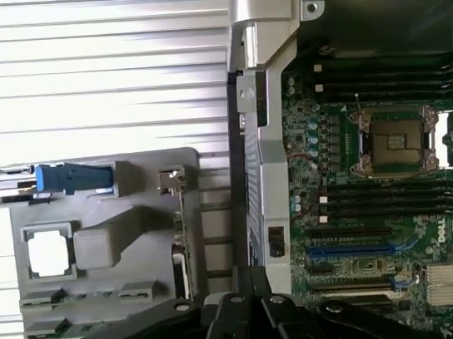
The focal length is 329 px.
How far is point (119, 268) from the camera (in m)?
0.37
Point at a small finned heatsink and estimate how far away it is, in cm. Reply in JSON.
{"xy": [447, 283], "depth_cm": 35.9}
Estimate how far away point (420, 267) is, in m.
0.36
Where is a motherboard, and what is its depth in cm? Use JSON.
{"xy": [335, 158], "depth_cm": 35.2}
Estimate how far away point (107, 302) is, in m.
0.36
